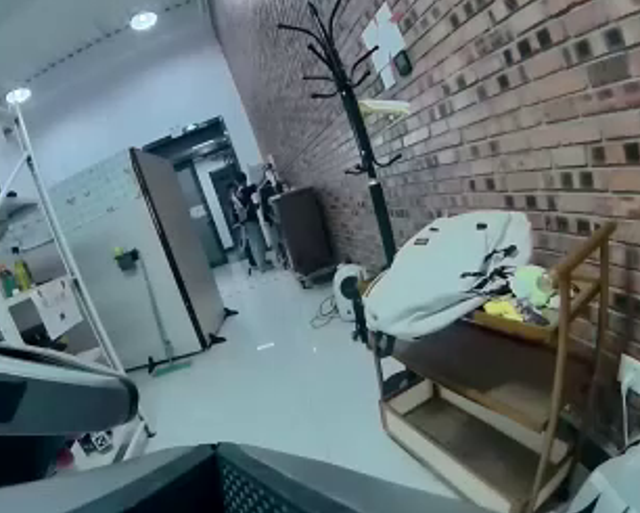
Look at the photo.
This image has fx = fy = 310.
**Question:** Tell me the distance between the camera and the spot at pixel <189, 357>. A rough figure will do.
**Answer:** 2.4 m

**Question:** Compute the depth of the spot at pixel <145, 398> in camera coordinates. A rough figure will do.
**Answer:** 1.9 m

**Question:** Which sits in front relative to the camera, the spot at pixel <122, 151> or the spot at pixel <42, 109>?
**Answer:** the spot at pixel <122, 151>

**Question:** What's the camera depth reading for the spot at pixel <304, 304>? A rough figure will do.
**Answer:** 3.1 m

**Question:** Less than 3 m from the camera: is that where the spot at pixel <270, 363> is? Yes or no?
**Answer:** yes

